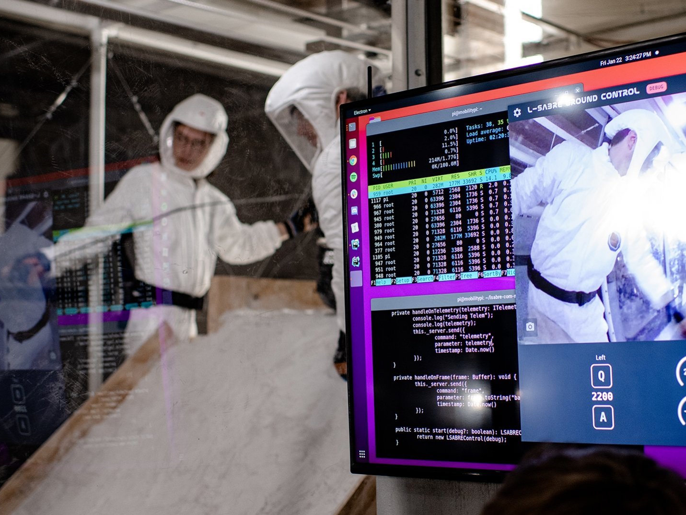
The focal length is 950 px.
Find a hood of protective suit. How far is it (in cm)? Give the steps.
Location: (316, 98)
Opposite edges: (284, 137), (351, 54)
Size in the image = sqrt((351 - 284)**2 + (137 - 54)**2) = 107 px
Actual size ~ 40.5 cm
Depth = focal length * actual size / size in the image = 950 * 40.5 / 107 = 359.6 cm
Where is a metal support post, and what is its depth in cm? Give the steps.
Location: (98, 194)
Opposite edges: (91, 394), (101, 24)
Size in the image = sqrt((101 - 91)**2 + (394 - 24)**2) = 370 px
Actual size ~ 133.6 cm
Depth = focal length * actual size / size in the image = 950 * 133.6 / 370 = 343.0 cm
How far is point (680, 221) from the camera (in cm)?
276.3
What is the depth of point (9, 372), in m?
3.433
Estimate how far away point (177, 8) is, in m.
3.485
